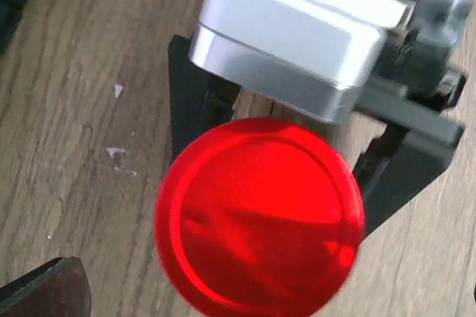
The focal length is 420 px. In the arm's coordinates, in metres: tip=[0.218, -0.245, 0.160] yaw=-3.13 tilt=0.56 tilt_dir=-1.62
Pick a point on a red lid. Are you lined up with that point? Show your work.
Red lid: pixel (260, 222)
Going straight down, the gripper lands at: (279, 257)
Offset right in the picture ≈ -0.006 m
Offset up in the picture ≈ 0.010 m
Picture right, in the arm's axes = (cos(yaw), sin(yaw)) = (cos(-3.13), sin(-3.13)) = (-1.000, -0.012)
Picture up, in the arm's axes = (-sin(yaw), cos(yaw)) = (0.012, -1.000)
Move = offset right × picture right + offset up × picture up = -0.006 × (-1.000, -0.012) + 0.010 × (0.012, -1.000) = (0.006, -0.010) m
Goal = tip + move = (0.218, -0.245) + (0.006, -0.010) = (0.224, -0.255) m
Length of the move = √(0.006² + (-0.010)²) = 0.012 m
Lined up (within 0.02 m)? 0.012 < 0.02, so yes
